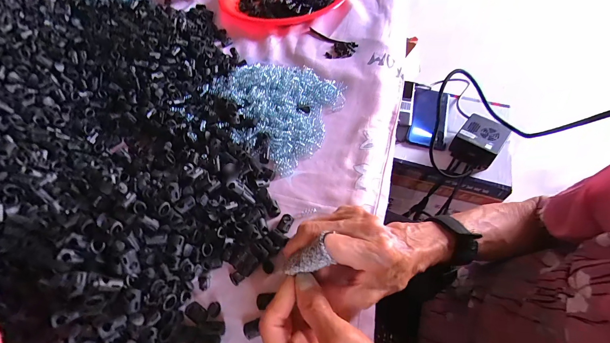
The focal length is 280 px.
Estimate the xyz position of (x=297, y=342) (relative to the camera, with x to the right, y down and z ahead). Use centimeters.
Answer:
(-0.6, 13.5, 22.3)

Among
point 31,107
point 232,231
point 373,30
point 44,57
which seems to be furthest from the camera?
point 373,30

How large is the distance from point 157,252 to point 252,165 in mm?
133

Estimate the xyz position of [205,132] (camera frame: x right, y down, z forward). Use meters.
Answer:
(-0.129, -0.051, 0.366)

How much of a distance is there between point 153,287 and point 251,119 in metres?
0.223

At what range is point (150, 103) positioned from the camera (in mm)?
409

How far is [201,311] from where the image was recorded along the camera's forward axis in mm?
264

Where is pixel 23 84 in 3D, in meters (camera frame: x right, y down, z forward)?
(-0.378, -0.117, 0.380)

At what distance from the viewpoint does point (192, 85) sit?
0.441m

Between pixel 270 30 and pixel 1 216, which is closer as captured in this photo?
pixel 1 216

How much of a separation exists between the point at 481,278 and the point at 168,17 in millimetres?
604

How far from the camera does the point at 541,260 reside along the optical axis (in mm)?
311

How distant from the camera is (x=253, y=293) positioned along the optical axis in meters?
0.271

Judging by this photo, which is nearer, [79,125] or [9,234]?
[9,234]

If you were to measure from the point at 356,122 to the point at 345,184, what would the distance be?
0.100m

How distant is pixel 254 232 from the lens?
288 mm

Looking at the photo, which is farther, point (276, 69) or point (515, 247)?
point (276, 69)

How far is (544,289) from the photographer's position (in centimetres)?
27.3

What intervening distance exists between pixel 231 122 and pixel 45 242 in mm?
227

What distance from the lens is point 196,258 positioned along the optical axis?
0.926 feet

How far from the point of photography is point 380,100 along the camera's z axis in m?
0.414

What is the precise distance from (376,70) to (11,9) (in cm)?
56.8

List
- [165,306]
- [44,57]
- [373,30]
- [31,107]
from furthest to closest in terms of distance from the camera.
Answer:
[373,30] > [44,57] > [31,107] > [165,306]
